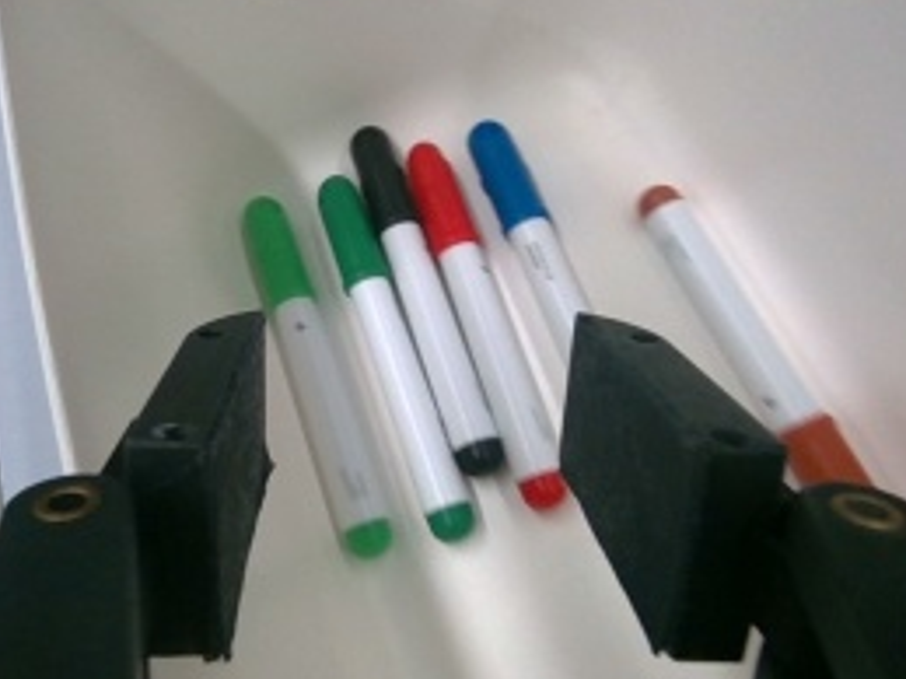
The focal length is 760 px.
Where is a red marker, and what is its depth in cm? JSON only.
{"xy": [453, 239], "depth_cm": 25.8}
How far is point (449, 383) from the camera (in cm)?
24.1
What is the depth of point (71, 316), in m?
0.136
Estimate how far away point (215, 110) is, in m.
0.257
